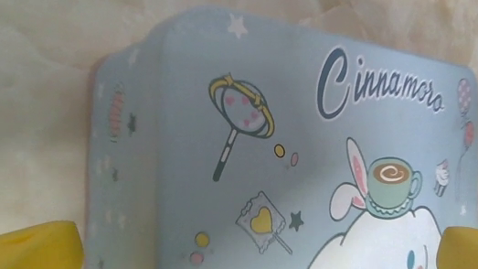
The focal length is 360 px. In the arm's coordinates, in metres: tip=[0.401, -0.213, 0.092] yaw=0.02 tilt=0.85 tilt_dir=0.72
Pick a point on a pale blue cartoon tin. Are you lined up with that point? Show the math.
Pale blue cartoon tin: at (302, 158)
Where the gripper would land, going straight down: (257, 241)
Gap right in the image ≈ 0.015 m
Gap up in the image ≈ 0.021 m
Image right, in the arm's axes = (cos(yaw), sin(yaw)) = (cos(0.02), sin(0.02)) = (1.000, 0.020)
Image up, in the arm's axes = (-sin(yaw), cos(yaw)) = (-0.020, 1.000)
Move = gap right × image right + gap up × image up = 0.015 × (1.000, 0.020) + 0.021 × (-0.020, 1.000) = (0.015, 0.021) m
Goal = tip + move = (0.401, -0.213) + (0.015, 0.021) = (0.416, -0.192) m
Length of the move = √(0.015² + 0.021²) = 0.026 m
Lined up (within 0.02 m)? 0.026 ≥ 0.02, so no
